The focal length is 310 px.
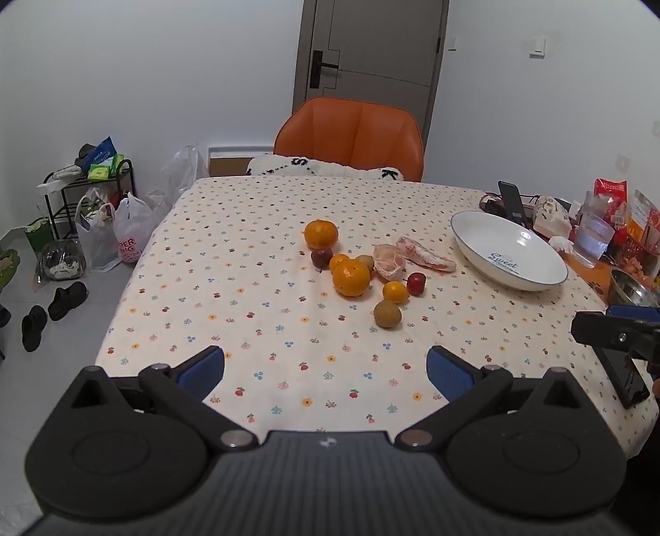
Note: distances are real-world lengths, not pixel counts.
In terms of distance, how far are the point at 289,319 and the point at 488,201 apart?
1.894 feet

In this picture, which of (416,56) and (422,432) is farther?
(416,56)

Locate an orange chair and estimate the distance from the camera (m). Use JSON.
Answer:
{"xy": [349, 136], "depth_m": 0.942}

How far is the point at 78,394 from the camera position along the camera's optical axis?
0.206 ft

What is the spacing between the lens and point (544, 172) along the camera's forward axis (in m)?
0.970

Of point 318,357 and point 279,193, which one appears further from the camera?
point 279,193

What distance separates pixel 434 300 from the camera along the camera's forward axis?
339 mm

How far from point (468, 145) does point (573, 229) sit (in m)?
1.047

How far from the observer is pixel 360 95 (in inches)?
63.42

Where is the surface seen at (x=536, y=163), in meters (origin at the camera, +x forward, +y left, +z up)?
(0.998, -0.868, 0.467)

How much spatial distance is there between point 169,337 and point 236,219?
0.244m

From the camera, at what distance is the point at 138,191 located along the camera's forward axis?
1671 millimetres

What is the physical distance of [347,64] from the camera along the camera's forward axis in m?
1.478

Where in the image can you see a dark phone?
(623,377)

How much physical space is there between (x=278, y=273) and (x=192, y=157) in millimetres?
1424

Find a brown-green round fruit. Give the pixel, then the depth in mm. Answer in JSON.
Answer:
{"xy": [387, 314], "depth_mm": 287}

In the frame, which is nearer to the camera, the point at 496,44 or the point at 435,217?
the point at 435,217

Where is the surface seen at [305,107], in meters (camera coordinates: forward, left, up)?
(0.920, 0.077, 0.565)

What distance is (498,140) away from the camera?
120.8 cm

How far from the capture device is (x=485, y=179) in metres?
1.340
